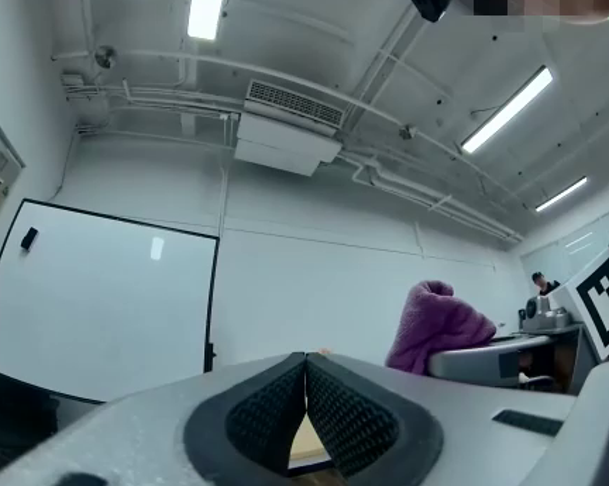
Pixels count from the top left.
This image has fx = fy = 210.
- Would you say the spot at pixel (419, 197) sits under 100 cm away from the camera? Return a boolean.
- False
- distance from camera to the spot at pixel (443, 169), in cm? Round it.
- 330 cm, roughly.
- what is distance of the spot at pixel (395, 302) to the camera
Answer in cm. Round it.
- I'd estimate 225 cm.
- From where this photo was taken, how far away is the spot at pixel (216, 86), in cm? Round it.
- Somewhere near 184 cm.
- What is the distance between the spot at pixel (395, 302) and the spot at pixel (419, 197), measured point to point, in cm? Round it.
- It comes to 136 cm.
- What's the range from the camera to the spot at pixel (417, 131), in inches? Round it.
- Maybe 72 in.
